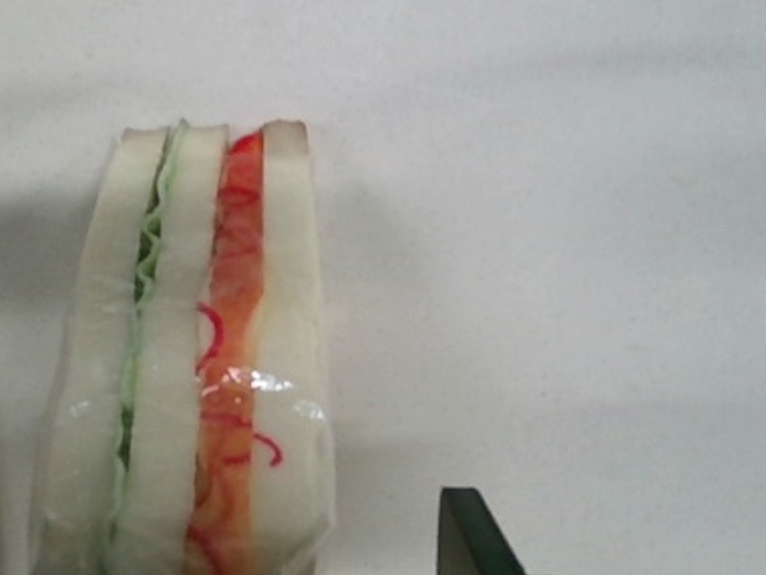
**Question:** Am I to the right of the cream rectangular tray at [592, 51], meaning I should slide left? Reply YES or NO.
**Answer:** NO

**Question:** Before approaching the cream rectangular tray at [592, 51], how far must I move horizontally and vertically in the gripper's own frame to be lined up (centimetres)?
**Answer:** You'd move 9.4 centimetres right and 9.5 centimetres up.

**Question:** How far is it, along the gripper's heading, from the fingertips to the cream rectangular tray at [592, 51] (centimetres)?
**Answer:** Close to 5.1 centimetres.

